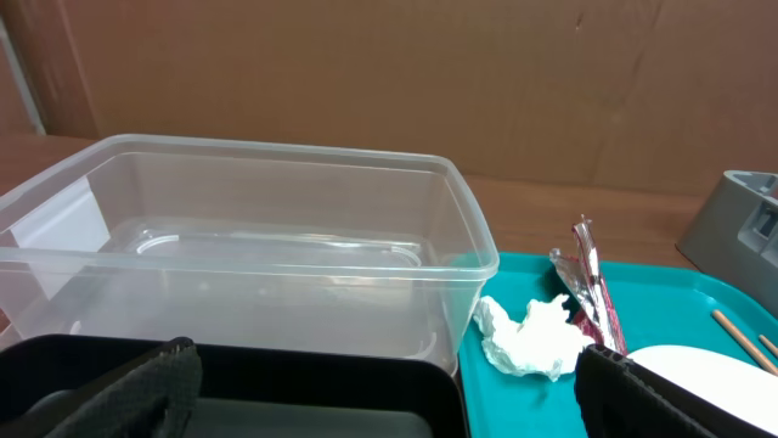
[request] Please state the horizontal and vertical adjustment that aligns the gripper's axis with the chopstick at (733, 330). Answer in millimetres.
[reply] right by 311 / down by 173
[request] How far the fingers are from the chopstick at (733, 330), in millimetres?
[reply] 410
